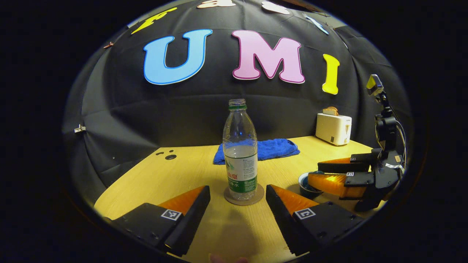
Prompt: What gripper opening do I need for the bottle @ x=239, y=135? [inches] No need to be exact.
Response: ~2 in

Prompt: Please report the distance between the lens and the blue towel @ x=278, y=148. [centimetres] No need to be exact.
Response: ~44 cm

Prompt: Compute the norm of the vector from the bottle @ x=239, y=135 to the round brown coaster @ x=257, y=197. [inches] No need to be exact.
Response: ~6 in

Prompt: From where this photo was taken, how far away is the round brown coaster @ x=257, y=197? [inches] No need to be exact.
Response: ~8 in

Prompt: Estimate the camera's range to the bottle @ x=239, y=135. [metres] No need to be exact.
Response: ~0.17 m

